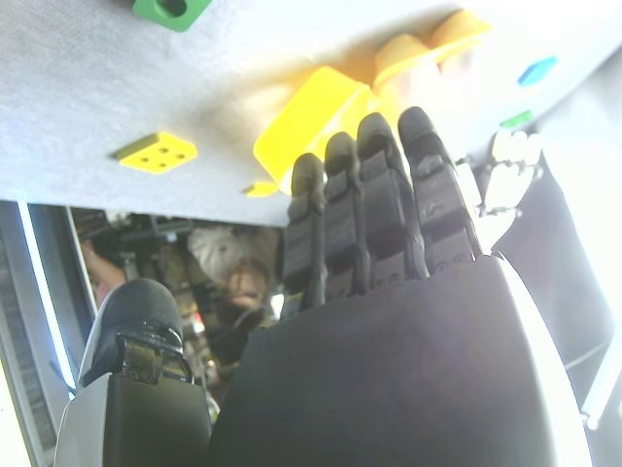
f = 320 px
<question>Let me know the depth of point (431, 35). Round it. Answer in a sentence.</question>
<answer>The camera's distance to point (431, 35) comes out to 22cm.</answer>
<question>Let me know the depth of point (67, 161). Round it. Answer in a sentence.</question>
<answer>The camera's distance to point (67, 161) comes out to 22cm.</answer>
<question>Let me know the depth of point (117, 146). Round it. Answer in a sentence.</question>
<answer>The camera's distance to point (117, 146) comes out to 23cm.</answer>
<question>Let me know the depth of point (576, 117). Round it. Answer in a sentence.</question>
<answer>The camera's distance to point (576, 117) comes out to 52cm.</answer>
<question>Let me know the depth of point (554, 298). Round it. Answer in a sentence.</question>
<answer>The camera's distance to point (554, 298) comes out to 66cm.</answer>
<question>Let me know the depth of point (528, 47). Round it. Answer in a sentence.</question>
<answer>The camera's distance to point (528, 47) comes out to 30cm.</answer>
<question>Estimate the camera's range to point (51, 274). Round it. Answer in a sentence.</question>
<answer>From the lens, point (51, 274) is about 39cm away.</answer>
